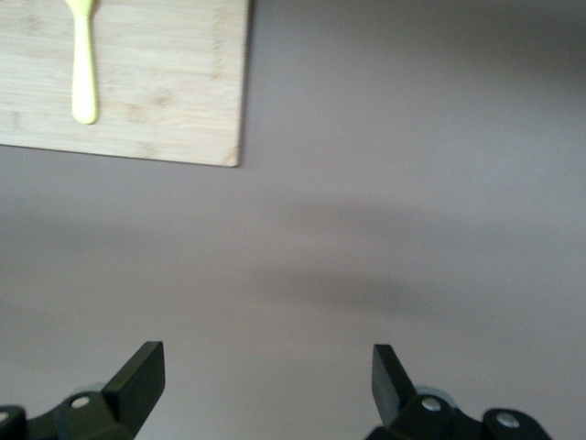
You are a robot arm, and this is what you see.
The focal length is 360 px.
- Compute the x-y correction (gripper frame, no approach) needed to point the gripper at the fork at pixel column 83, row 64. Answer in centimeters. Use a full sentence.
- To line the gripper up with the fork at pixel column 83, row 64 in its own frame, it should move 20.3cm left and 19.6cm up.
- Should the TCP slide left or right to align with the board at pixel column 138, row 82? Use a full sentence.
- With respect to the fingers, the board at pixel column 138, row 82 is located on the left.
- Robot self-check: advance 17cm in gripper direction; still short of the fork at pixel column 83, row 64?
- yes
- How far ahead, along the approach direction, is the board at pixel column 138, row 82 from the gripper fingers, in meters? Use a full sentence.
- Along where the gripper points, the separation between its tips and the board at pixel column 138, row 82 is 0.226m.
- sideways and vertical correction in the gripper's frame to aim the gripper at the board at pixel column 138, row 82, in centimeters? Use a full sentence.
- The alignment correction needed for the board at pixel column 138, row 82 in the gripper's own frame is 15.0cm left and 17.9cm up.
